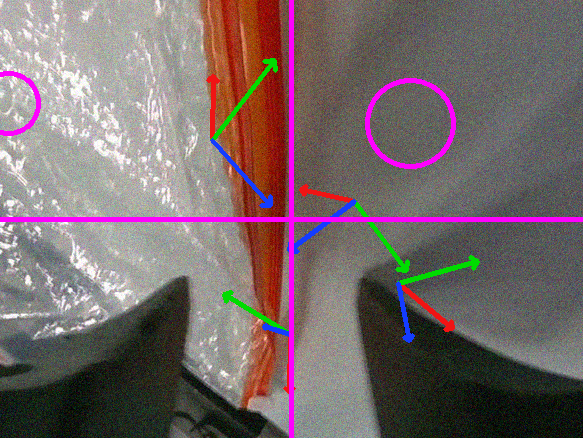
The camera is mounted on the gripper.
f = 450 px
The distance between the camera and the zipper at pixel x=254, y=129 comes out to 11 cm.
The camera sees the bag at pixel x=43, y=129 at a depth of 18 cm.
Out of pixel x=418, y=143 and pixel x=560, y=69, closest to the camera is pixel x=560, y=69.
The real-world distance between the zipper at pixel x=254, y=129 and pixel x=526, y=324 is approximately 9 cm.
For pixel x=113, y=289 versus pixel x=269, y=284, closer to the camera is pixel x=269, y=284.
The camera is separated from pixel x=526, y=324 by 12 cm.
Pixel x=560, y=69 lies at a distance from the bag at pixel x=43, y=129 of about 18 cm.
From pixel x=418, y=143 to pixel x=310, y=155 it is 3 cm.
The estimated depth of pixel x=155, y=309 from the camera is 11 cm.
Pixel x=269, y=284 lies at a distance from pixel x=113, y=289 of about 12 cm.
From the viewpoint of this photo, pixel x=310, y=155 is 12 cm away.
